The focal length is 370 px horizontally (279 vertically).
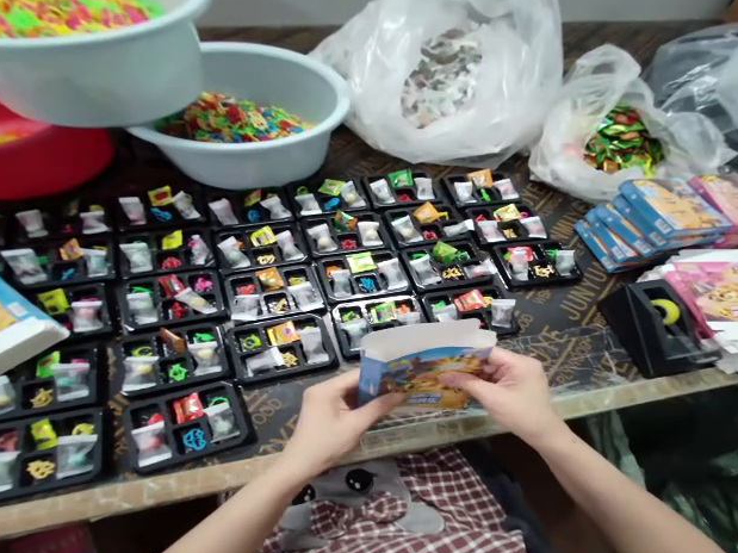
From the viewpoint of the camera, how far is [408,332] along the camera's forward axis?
26.3 centimetres

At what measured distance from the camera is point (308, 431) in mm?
270

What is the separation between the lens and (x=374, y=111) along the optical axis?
1.971 ft

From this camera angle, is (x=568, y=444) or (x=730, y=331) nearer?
(x=568, y=444)

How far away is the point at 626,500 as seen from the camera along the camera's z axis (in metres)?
0.240

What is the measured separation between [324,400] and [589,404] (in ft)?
1.042

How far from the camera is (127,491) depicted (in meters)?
0.319

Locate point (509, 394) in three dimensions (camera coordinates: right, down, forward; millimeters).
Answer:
(115, 127, 278)

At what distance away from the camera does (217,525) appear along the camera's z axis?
236 mm

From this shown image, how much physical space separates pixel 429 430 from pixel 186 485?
249 mm

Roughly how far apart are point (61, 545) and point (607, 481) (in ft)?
3.574

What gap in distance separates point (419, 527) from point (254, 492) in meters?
0.184

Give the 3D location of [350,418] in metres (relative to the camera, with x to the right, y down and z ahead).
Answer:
(-0.015, 0.151, 0.276)

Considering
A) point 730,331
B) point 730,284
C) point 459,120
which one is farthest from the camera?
point 459,120

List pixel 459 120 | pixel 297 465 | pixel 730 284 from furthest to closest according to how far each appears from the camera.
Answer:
pixel 459 120
pixel 730 284
pixel 297 465

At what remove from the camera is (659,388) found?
15.91 inches

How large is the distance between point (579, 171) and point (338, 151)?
404 millimetres

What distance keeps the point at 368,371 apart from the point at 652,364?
0.393 m

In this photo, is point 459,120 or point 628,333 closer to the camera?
point 628,333

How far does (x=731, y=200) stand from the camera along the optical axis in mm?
509

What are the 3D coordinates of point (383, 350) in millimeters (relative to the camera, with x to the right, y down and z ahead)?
(11, 71, 257)

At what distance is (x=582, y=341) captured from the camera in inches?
18.51

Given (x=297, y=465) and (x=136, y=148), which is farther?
(x=136, y=148)
